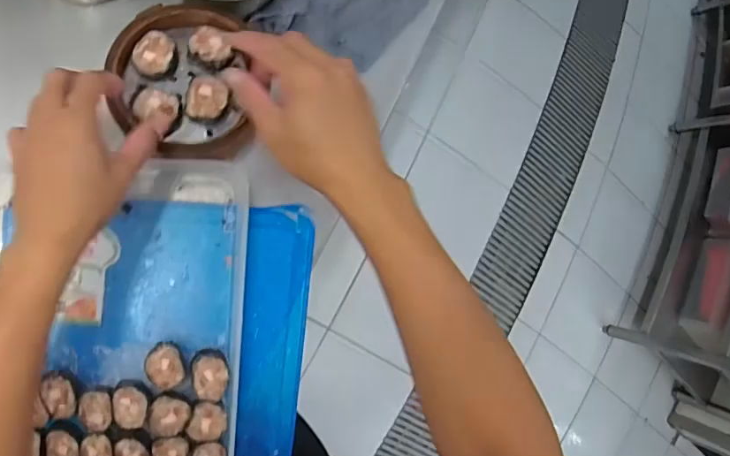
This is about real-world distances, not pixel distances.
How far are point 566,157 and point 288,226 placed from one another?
4.536 feet

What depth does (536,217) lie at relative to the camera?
1.587 meters

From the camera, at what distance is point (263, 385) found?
19.62 inches

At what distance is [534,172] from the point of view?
62.79 inches

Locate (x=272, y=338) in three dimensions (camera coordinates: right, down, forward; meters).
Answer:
(-0.087, 0.104, 0.502)

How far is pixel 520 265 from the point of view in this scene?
5.076 ft

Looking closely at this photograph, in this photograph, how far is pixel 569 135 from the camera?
65.07 inches

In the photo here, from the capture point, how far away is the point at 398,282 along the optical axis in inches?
14.43

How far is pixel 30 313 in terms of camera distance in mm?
278

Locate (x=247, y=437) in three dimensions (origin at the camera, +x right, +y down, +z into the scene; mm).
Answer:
(-110, 204, 494)

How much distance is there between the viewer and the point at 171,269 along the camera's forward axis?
470 mm

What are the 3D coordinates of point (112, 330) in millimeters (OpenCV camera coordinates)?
(-230, 91, 453)

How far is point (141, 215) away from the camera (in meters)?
0.464
